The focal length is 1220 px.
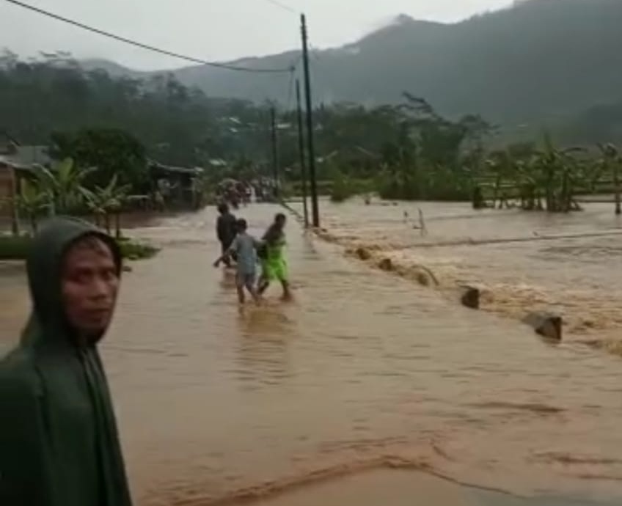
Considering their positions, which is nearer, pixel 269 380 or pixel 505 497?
pixel 505 497

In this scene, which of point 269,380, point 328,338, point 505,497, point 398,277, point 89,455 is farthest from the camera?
point 398,277

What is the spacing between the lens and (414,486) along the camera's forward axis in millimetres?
6738

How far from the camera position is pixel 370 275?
2178 cm

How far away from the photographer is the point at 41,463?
243cm

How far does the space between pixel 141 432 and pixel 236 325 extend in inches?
246

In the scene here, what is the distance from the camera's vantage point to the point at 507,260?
1009 inches

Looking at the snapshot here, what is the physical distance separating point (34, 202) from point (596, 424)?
2302 centimetres

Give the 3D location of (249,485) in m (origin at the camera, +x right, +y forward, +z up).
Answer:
(-0.34, 6.82, -1.30)

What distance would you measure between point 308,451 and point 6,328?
803 centimetres

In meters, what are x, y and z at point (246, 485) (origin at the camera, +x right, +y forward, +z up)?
(-0.36, 6.80, -1.30)

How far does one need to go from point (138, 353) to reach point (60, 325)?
10111mm

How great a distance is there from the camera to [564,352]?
39.9ft

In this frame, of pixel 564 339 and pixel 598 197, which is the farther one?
pixel 598 197

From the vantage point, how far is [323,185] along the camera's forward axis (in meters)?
79.1

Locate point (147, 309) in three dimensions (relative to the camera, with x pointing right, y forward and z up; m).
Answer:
(-2.24, 16.73, -0.78)

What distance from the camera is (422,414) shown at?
8.84m

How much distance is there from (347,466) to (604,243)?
2350 centimetres

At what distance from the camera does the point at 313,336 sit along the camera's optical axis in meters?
13.4

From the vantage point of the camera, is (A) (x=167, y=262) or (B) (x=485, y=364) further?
(A) (x=167, y=262)

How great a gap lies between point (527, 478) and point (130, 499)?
15.0 ft

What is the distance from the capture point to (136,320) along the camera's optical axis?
15.5 meters

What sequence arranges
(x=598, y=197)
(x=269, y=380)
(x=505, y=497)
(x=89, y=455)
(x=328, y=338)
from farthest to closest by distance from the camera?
(x=598, y=197) → (x=328, y=338) → (x=269, y=380) → (x=505, y=497) → (x=89, y=455)
